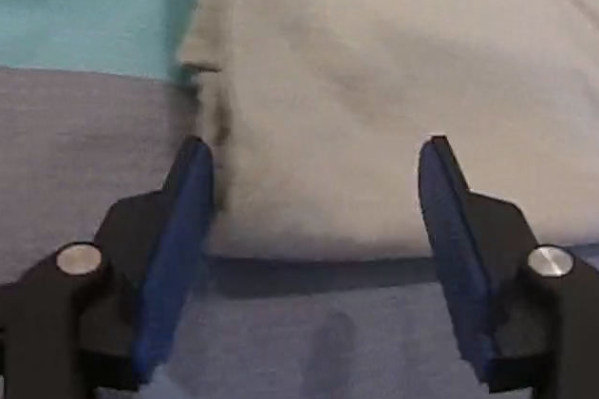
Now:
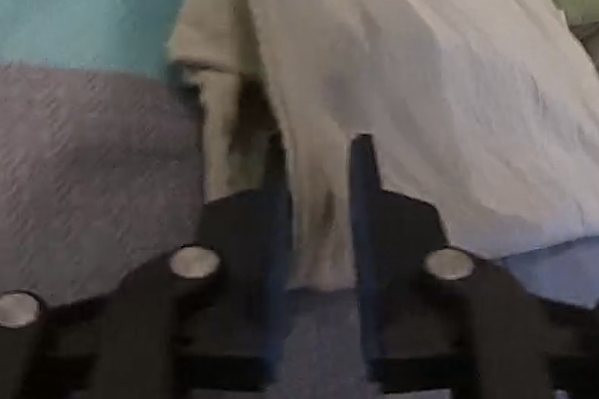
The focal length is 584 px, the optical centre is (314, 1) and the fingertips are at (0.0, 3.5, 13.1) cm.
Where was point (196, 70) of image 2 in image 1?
[198, 72]
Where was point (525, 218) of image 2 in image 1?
[573, 216]
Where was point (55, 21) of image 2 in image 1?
[79, 35]
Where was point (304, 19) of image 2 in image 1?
[295, 24]
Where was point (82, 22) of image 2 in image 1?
[103, 35]
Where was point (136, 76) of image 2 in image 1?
[148, 78]
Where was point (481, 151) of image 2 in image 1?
[525, 149]
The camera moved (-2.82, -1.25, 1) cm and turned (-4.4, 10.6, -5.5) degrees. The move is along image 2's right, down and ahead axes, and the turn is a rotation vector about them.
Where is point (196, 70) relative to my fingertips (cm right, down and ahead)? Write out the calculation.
In image 1: (198, 72)
Lens distortion: small
With the camera's turn undone = (198, 72) rotated by (4.4, -10.6, 5.5) degrees = (77, 12)
Shift in x = 77 - 196 = -119 px
Pixels from centre = 77 - 314 = -237 px
Depth = (focal length * move right - pixels from centre * move ahead) / shift = (584 * (-2.82) - (-237) * 1) / (-119) = (-1646.88 - (-237)) / (-119) = -1409.88 / (-119) = 11.8 cm
Right of the camera = (x - centre x) * depth / focal length = (196 - 314) * 11.8 / 584 = -2.4 cm
Down from the camera = (y - centre y) * depth / focal length = (70 - 1) * 11.8 / 584 = 1.4 cm
From the fingertips = (right, down, depth) - fingertips = (-2.4, 1.4, 11.8) - (0.0, 3.5, 13.1) = (-2.4, -2.1, -1.3) cm
Would the fingertips close on that exact spot? no
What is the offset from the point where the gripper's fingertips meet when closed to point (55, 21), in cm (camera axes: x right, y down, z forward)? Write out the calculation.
In image 1: (79, 35)
Lens distortion: large, but it mostly cancels out here
With the camera's turn undone = (79, 35) rotated by (4.4, -10.6, 5.5) degrees = (-58, -39)
Shift in x = -58 - 55 = -113 px
Pixels from centre = -58 - 314 = -372 px
Depth = (focal length * move right - pixels from centre * move ahead) / shift = (584 * (-2.82) - (-372) * 1) / (-113) = (-1646.88 - (-372)) / (-113) = -1274.88 / (-113) = 11.3 cm
Right of the camera ≈ -5.4 cm
Down from the camera ≈ 0.4 cm
From the fingertips = (right, down, depth) - fingertips = (-5.4, 0.4, 11.3) - (0.0, 3.5, 13.1) = (-5.4, -3.1, -1.8) cm
Would the fingertips close on that exact spot? no
